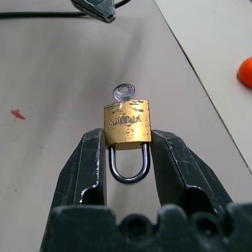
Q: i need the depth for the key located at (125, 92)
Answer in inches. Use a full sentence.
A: Looking through the camera, the key located at (125, 92) is about 4.7 inches away.
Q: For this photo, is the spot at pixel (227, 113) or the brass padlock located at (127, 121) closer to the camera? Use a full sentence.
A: Of the spot at pixel (227, 113) and the brass padlock located at (127, 121), the one in front from the camera's view is the brass padlock located at (127, 121).
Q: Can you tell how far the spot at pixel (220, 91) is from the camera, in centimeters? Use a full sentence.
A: The camera is separated from the spot at pixel (220, 91) by 24.5 centimeters.
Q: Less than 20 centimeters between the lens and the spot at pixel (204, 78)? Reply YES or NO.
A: NO
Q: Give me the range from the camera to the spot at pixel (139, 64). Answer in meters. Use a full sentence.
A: The distance between the lens and the spot at pixel (139, 64) is 0.239 meters.
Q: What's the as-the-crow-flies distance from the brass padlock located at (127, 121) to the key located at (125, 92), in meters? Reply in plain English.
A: Straight-line distance, the brass padlock located at (127, 121) to the key located at (125, 92): 0.026 meters.
